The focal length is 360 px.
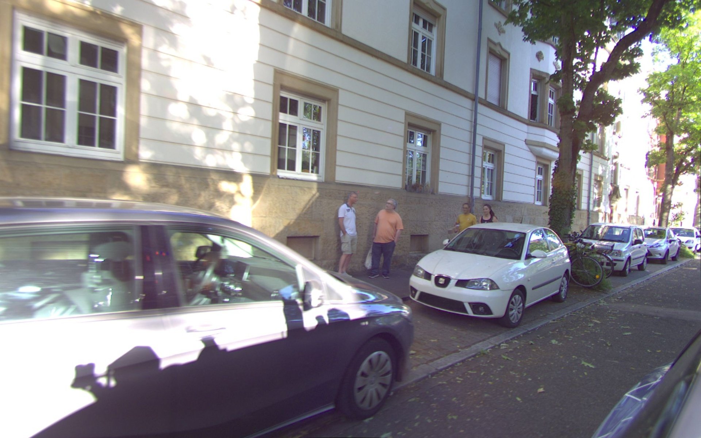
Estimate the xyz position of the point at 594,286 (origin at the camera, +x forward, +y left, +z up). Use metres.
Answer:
(8.36, -5.74, -1.60)

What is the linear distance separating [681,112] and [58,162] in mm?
24706

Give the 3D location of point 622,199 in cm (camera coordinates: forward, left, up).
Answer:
(2337, -1786, 92)

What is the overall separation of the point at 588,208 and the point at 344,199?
16526mm

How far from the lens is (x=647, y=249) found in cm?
1176

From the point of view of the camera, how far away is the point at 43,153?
4.69 m

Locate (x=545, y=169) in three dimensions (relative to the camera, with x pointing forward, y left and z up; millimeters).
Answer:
(15747, -8672, 1903)

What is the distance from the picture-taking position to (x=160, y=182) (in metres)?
5.61

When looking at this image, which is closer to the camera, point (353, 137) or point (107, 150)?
point (107, 150)

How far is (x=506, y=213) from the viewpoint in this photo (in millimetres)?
12994

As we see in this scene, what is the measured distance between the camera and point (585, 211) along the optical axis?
1842 cm

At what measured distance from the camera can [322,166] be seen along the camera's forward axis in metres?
7.98

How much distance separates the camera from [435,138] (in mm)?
10334

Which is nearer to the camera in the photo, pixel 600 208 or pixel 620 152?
pixel 600 208

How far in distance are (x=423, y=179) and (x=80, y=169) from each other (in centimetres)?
821

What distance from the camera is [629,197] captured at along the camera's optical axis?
2492cm

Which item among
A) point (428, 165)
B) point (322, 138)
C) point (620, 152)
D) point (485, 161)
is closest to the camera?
point (322, 138)

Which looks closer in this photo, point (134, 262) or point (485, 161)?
point (134, 262)

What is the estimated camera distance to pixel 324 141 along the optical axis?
26.0 feet

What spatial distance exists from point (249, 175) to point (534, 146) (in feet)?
39.6

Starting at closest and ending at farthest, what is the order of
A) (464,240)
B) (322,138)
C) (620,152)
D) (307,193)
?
1. (464,240)
2. (307,193)
3. (322,138)
4. (620,152)

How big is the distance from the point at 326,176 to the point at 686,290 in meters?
8.49

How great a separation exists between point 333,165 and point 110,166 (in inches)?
162
